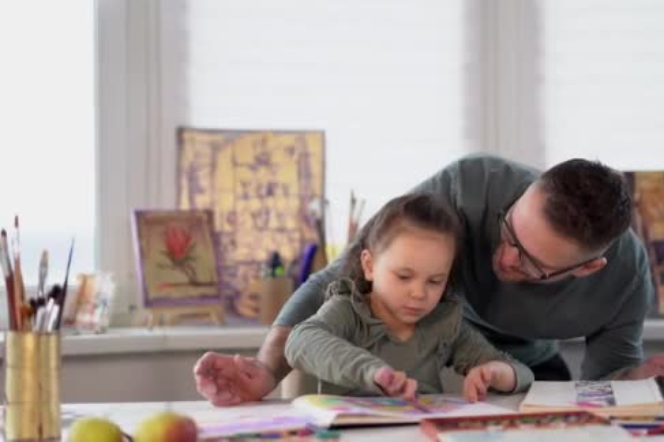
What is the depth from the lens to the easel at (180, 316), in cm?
254.9
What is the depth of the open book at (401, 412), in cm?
137.4
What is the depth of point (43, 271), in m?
1.28
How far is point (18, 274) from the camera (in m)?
1.27
